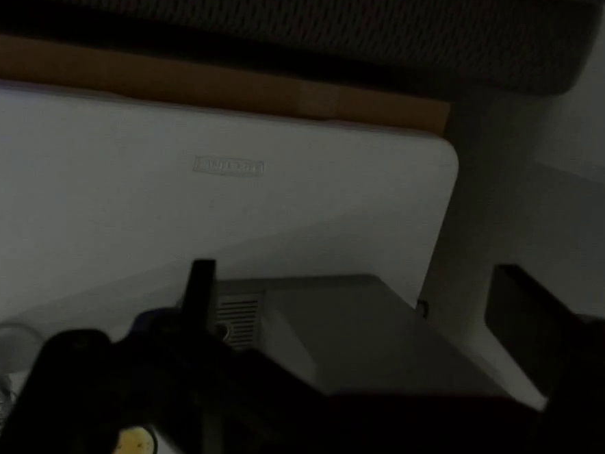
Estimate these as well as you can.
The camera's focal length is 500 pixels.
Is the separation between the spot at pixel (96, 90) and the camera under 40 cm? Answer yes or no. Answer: No.
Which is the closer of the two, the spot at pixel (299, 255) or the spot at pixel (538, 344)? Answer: The spot at pixel (538, 344).
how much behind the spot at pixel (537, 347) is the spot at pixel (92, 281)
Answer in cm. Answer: 37.5 cm.
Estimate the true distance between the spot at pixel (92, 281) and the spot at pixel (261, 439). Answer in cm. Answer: 48.1 cm.
